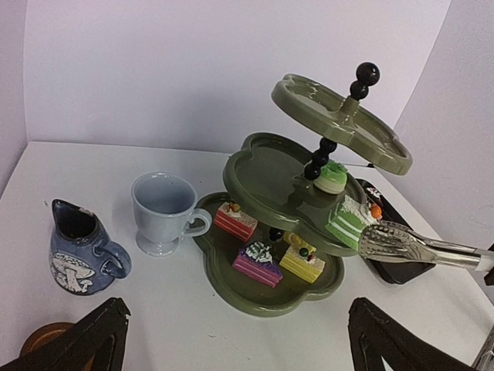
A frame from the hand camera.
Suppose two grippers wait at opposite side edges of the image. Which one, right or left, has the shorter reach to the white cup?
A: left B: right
A
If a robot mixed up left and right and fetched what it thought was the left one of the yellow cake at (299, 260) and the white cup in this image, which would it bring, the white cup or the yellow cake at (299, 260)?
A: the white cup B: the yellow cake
B
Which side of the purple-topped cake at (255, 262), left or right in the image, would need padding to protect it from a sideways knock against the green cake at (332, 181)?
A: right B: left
A
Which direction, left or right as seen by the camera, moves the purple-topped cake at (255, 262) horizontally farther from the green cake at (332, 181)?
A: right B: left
B
